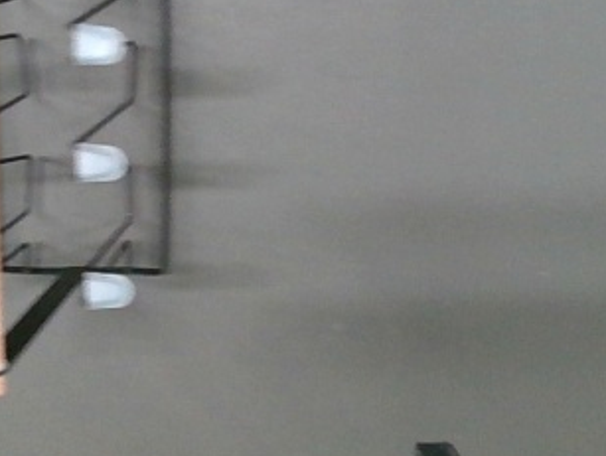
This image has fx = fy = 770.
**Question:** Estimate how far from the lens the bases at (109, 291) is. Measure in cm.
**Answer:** Relative to the camera, the bases at (109, 291) sits at a depth of 42.2 cm.

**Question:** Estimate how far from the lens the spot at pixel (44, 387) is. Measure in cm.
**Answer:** Relative to the camera, the spot at pixel (44, 387) sits at a depth of 59.8 cm.

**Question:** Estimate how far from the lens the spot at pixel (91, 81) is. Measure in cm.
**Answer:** Relative to the camera, the spot at pixel (91, 81) sits at a depth of 53.6 cm.

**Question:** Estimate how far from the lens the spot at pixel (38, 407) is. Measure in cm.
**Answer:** Relative to the camera, the spot at pixel (38, 407) sits at a depth of 60.3 cm.

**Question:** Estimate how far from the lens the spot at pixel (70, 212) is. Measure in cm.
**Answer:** Relative to the camera, the spot at pixel (70, 212) sits at a depth of 56.1 cm.

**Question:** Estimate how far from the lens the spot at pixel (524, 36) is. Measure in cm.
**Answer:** Relative to the camera, the spot at pixel (524, 36) sits at a depth of 53.2 cm.

